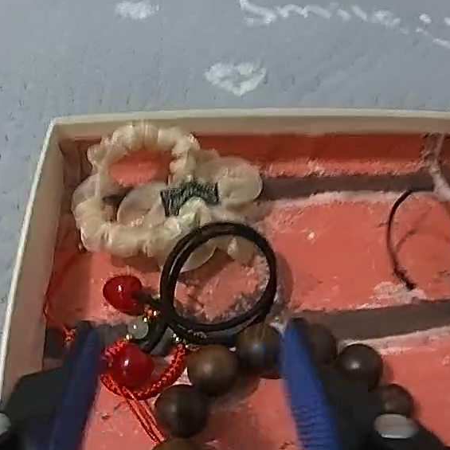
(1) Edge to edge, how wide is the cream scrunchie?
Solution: 7.2 centimetres
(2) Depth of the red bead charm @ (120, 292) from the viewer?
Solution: 19.5 centimetres
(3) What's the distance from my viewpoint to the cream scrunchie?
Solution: 20.1 centimetres
